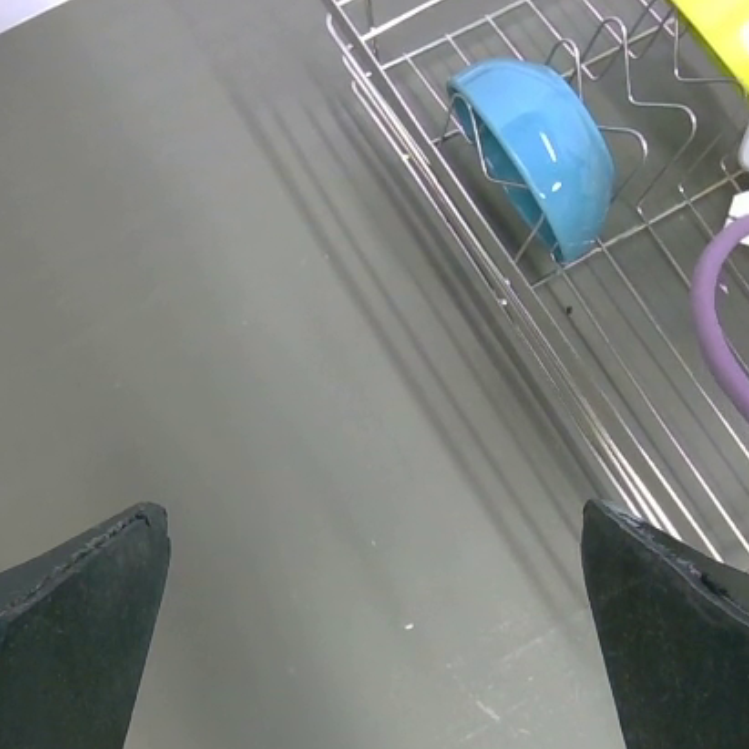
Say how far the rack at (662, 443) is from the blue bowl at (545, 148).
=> 18.1 cm.
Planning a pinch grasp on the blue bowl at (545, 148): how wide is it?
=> 10.3 cm.
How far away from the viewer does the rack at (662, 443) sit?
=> 40.9 cm.
